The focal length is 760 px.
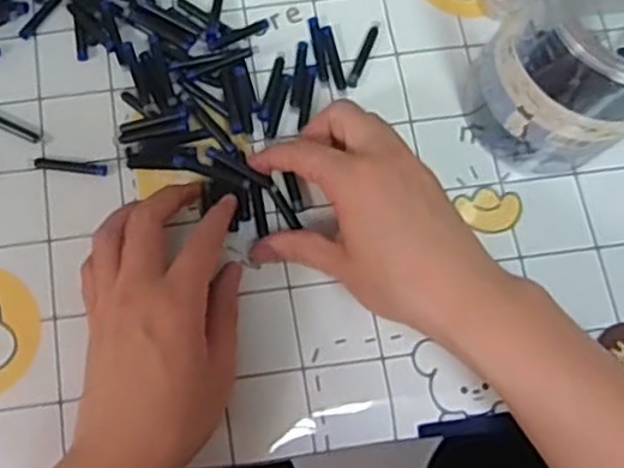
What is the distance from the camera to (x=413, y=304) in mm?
409

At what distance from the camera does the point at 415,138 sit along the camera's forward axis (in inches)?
20.19

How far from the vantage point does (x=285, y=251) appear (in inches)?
18.19

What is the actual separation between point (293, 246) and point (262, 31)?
0.158 meters

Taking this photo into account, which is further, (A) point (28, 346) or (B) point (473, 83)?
(B) point (473, 83)

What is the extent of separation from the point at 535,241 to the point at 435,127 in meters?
0.096

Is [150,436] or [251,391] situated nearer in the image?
[150,436]

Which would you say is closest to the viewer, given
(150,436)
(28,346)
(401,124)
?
(150,436)

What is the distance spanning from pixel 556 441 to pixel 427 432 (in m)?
0.089

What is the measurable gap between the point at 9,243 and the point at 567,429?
1.075ft

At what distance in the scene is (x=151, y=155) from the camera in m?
0.482

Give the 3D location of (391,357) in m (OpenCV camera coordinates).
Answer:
(0.046, 0.073, 0.478)

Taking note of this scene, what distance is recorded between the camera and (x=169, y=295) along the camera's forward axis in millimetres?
401

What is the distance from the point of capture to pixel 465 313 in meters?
0.401

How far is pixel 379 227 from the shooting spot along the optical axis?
411 mm

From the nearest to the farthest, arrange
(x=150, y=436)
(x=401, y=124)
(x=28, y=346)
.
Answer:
(x=150, y=436)
(x=28, y=346)
(x=401, y=124)

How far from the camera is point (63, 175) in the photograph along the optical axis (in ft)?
1.559

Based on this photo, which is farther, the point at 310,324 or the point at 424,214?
the point at 310,324

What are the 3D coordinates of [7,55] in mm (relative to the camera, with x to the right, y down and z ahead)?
(-206, -120, 487)

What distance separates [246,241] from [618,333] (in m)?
0.234

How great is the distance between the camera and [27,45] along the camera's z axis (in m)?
0.490

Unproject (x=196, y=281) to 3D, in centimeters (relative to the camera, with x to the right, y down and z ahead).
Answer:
(-6.3, 2.6, 41.4)

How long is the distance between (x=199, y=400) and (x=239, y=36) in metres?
0.246
